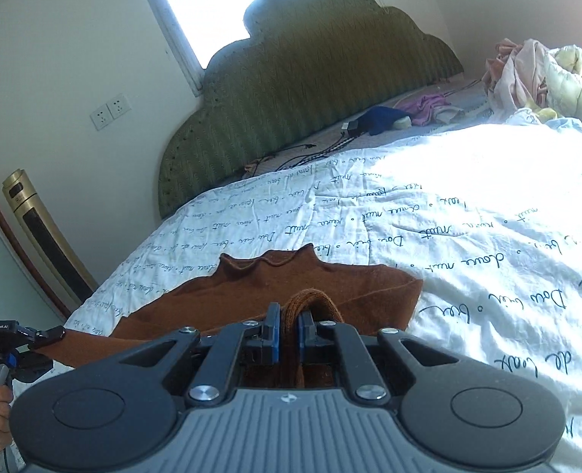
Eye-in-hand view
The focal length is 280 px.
Where in the image can you see a green padded headboard?
x=311, y=83
Point to a gold tower fan, then give the depth in inches.
x=45, y=235, 30.6 inches
Give a pixel on a white bed cover, and its distance along the optical axis in inches.
x=463, y=216, 12.7 inches
Point to the brown knit garment, then give the depth in inches.
x=330, y=281, 13.2 inches
Compute the depth of pixel x=245, y=128 in camera coordinates. Use inches.
about 45.6 inches
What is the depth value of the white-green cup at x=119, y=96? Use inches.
not in frame
